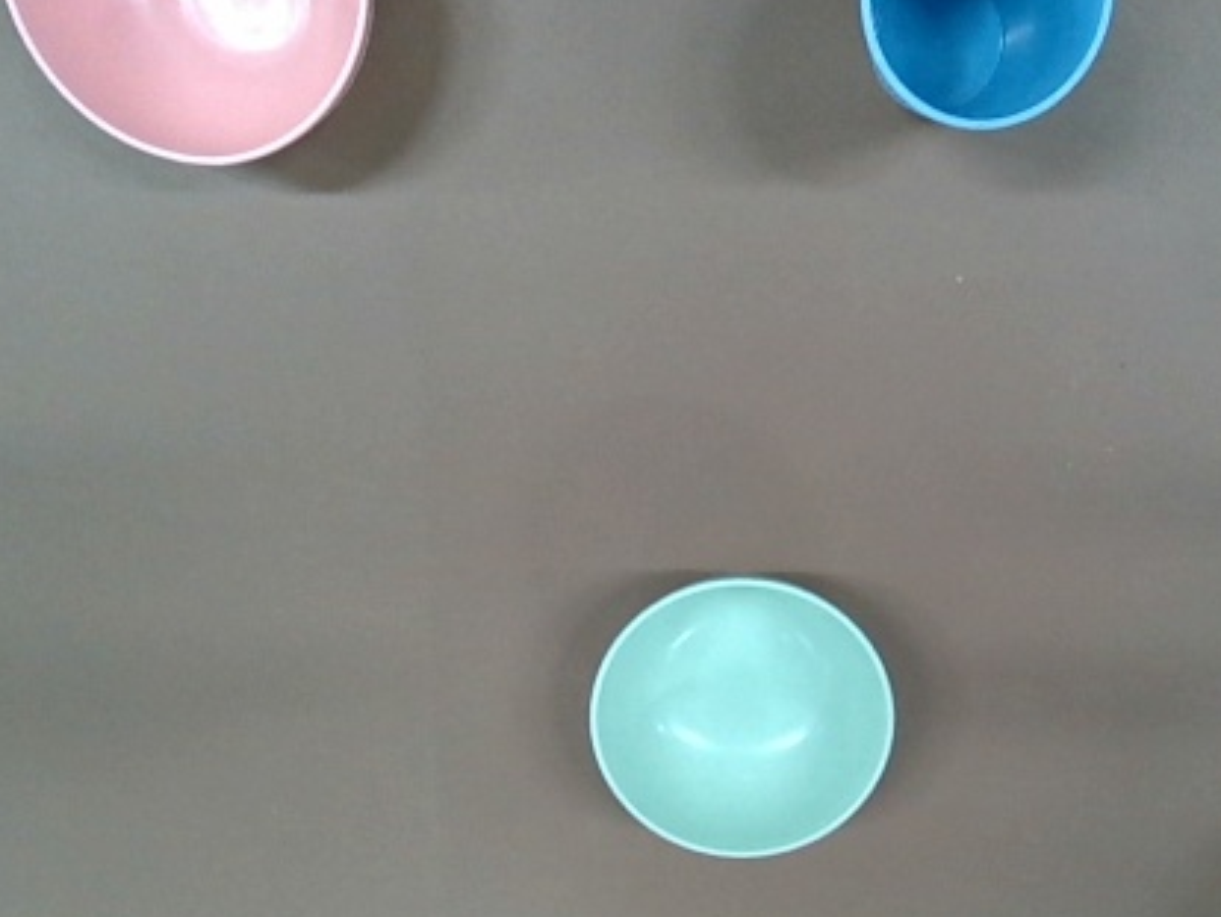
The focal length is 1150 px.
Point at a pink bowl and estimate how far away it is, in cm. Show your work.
Position in the image: (190, 7)
Edges: (16, 19), (370, 19)
Size in pixels = 370 − 16 = 354 px
Physical size ≈ 13.3 cm
Depth = focal length × physical size / size in pixels = 1150 × 13.3 / 354 = 43.2 cm
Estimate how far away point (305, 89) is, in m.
0.46
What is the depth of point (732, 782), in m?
0.55
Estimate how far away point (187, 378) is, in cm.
52.0
